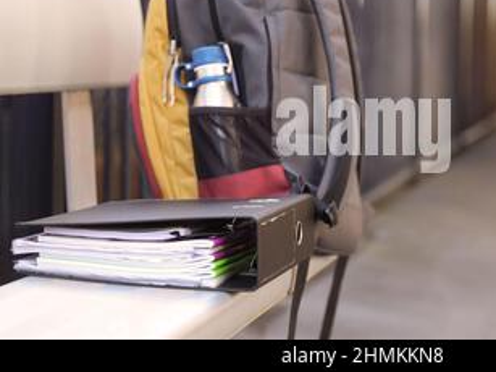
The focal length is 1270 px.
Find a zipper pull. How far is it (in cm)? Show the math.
Position in the image: (170, 76)
Edges: (167, 105), (175, 41)
Apparent size = sqrt((175 - 167)^2 + (105 - 41)^2) = 64 px
Physical size ≈ 7.9 cm
Distance from the camera = focal length * physical size / apparent size = 1270 * 7.9 / 64 = 156.8 cm
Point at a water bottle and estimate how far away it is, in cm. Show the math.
Position in the image: (210, 78)
Edges: (197, 49), (223, 107)
Apparent size = sqrt((223 - 197)^2 + (107 - 49)^2) = 64 px
Physical size ≈ 7.7 cm
Distance from the camera = focal length * physical size / apparent size = 1270 * 7.7 / 64 = 152.8 cm
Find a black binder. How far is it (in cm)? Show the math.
Position in the image: (262, 215)
Edges: (26, 222), (314, 238)
Apparent size = sqrt((314 - 26)^2 + (238 - 222)^2) = 288 px
Physical size ≈ 29.6 cm
Distance from the camera = focal length * physical size / apparent size = 1270 * 29.6 / 288 = 130.5 cm
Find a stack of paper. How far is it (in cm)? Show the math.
Position in the image: (139, 256)
Edges: (13, 253), (252, 256)
Apparent size = sqrt((252 - 13)^2 + (256 - 253)^2) = 239 px
Physical size ≈ 24.5 cm
Distance from the camera = focal length * physical size / apparent size = 1270 * 24.5 / 239 = 130.2 cm
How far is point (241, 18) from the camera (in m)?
1.537
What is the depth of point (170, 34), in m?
1.551
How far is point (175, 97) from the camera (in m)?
1.544
